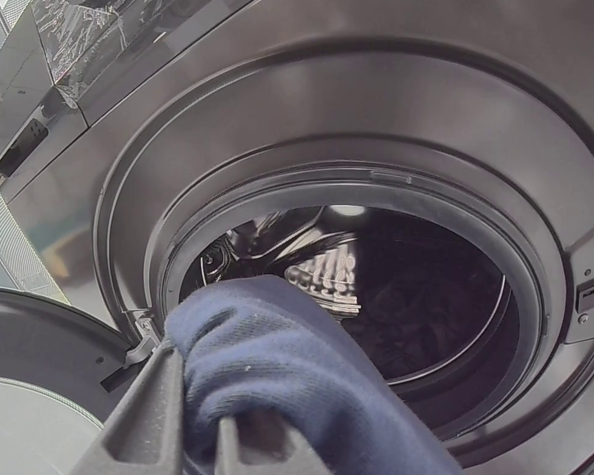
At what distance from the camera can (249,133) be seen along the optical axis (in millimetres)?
178

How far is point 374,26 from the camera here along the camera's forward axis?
0.433 feet

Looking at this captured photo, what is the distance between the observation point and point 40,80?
0.519ft

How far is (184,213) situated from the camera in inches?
8.66

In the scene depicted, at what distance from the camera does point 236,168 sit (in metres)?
0.194

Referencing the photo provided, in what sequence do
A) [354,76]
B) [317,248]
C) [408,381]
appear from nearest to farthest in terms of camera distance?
[354,76]
[408,381]
[317,248]

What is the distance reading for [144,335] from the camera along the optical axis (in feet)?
1.041

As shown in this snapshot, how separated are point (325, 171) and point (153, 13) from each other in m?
0.133

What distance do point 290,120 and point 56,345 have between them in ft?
0.932

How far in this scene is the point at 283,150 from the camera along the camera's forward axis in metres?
0.182

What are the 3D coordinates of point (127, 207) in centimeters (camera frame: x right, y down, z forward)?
(-13.2, -2.1, 22.5)

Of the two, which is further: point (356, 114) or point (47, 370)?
point (47, 370)

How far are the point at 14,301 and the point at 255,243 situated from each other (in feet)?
1.365

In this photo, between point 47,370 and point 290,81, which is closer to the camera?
point 290,81

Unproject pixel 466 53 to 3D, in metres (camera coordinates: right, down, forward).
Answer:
(0.086, -0.080, 0.133)

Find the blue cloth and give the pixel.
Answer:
(312, 401)

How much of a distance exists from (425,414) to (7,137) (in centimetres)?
49.5

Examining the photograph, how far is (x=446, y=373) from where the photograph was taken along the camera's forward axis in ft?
1.118
